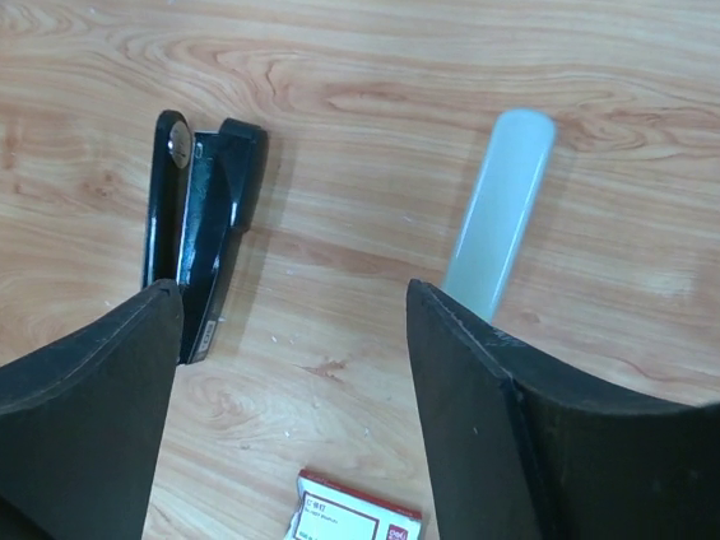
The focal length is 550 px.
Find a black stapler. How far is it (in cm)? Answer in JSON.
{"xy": [205, 163], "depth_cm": 32.2}
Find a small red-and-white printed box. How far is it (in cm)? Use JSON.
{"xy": [340, 513], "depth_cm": 28.7}
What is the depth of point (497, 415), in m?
0.081
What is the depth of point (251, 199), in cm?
32.6
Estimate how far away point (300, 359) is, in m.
0.316
